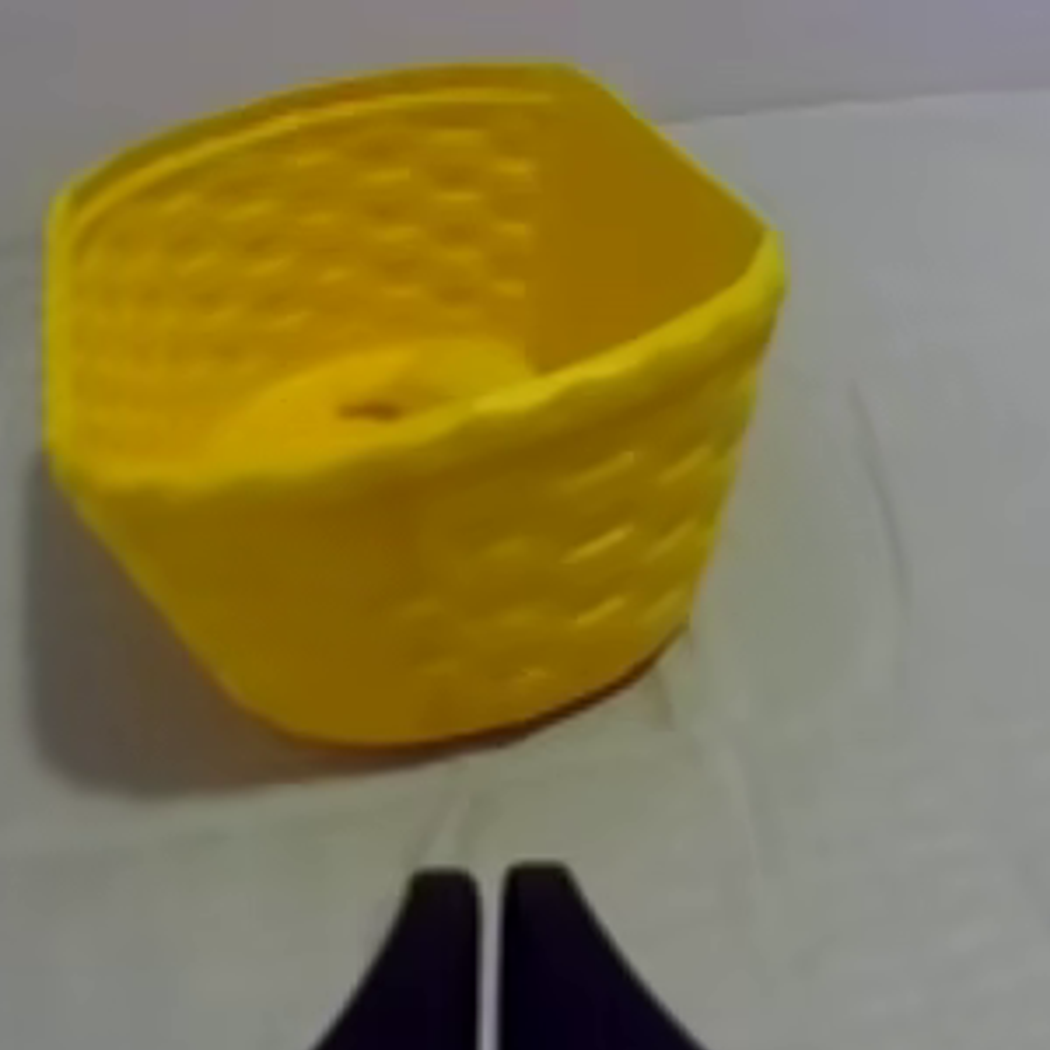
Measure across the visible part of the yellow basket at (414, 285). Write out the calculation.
Real size ≈ 18.0 cm
Edges: (47, 406), (750, 406)
Size in the image = 750 − 47 = 703 px
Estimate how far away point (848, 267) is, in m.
0.541
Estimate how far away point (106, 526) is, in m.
0.319
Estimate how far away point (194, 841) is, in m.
0.374
